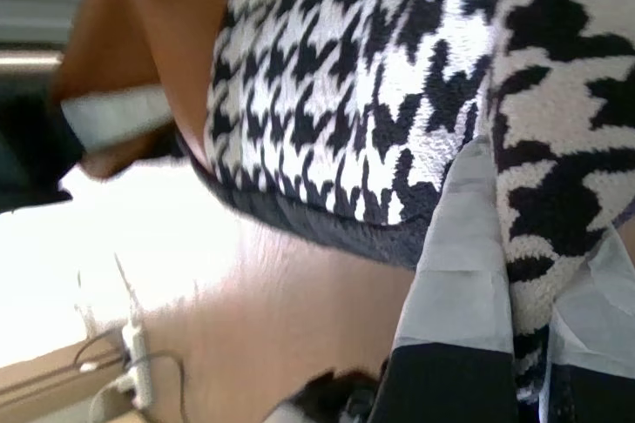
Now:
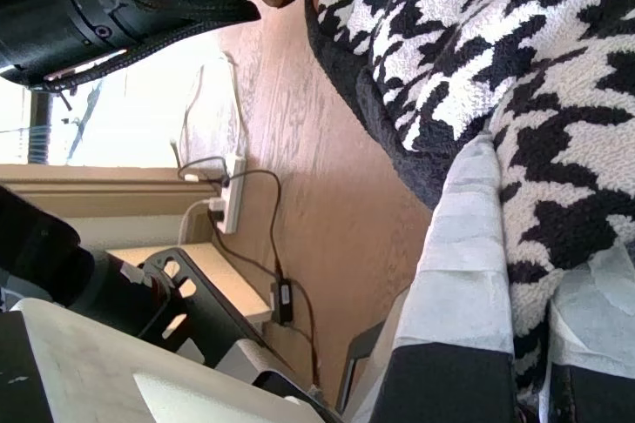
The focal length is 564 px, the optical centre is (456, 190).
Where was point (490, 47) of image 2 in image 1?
moved
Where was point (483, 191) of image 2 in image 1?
moved
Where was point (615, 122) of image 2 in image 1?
moved
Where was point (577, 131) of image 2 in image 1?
moved
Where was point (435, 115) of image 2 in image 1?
moved
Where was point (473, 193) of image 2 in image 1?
moved
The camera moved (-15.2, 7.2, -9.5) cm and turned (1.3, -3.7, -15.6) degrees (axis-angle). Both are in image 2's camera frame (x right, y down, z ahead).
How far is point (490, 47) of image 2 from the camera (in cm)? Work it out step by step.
Same point in image 1: it moved, so can't triangulate
Depth by eye ≈ 14.4 cm
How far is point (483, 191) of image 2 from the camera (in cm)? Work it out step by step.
Same point in image 1: it moved, so can't triangulate
Depth by eye ≈ 11.5 cm
